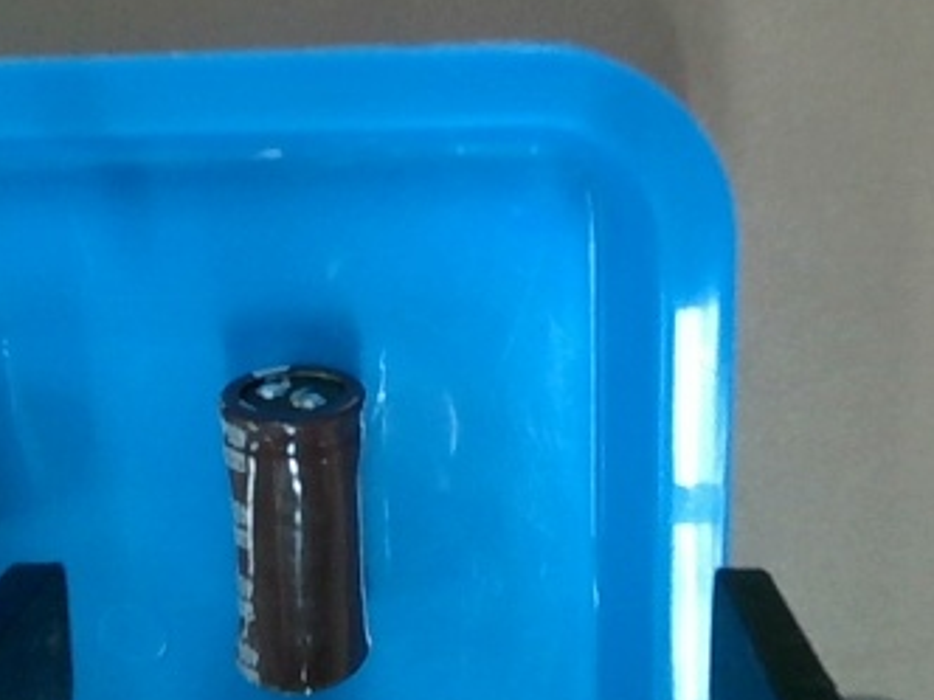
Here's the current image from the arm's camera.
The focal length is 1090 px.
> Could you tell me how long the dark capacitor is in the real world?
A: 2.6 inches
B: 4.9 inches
A: 2.6 inches
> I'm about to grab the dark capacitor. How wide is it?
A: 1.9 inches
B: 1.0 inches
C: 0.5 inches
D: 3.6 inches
B: 1.0 inches
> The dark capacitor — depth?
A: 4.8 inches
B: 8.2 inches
B: 8.2 inches
